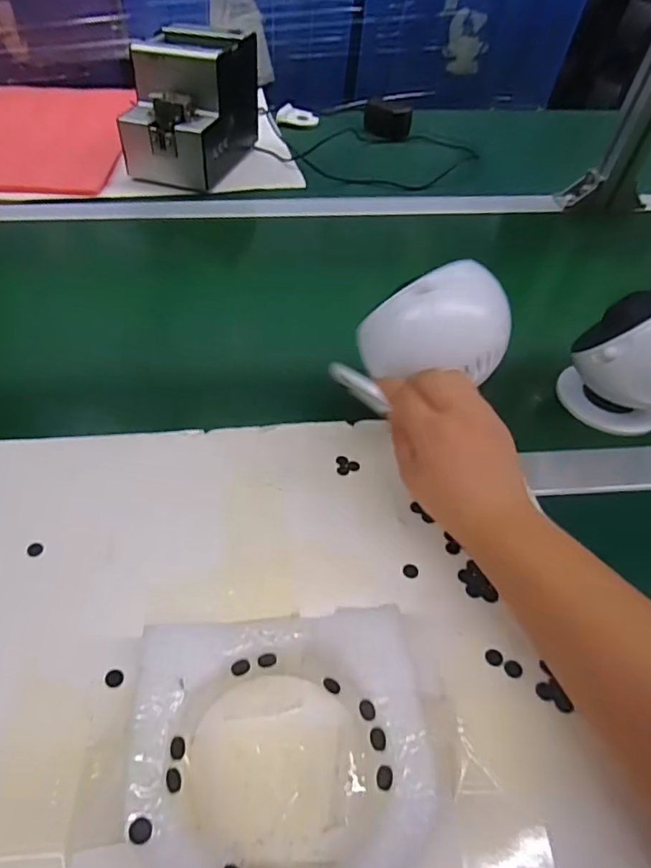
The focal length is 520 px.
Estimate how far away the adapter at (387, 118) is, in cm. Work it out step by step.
Endpoints: (363, 121), (411, 121)
Physical span ≈ 8.0 cm
Span in the image = 411 - 363 = 48 px
Depth = focal length × physical span / span in the image = 520 × 8.0 / 48 = 86.7 cm
